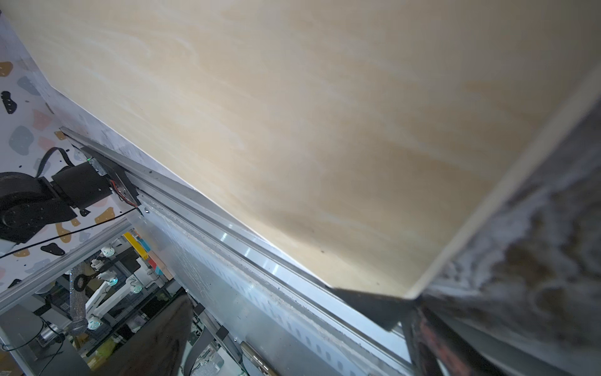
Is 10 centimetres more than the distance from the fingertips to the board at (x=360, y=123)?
Yes.
